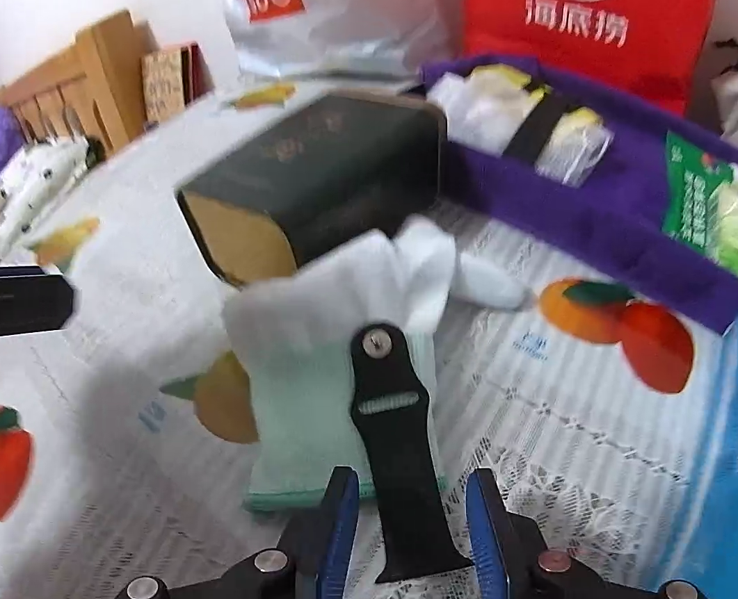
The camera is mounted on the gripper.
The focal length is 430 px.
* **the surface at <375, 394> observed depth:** 5.8 inches
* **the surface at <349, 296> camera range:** 6.2 inches
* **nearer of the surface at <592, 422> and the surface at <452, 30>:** the surface at <592, 422>
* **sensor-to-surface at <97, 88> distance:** 27.9 inches
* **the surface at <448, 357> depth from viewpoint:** 6.9 inches
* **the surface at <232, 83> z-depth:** 18.5 inches
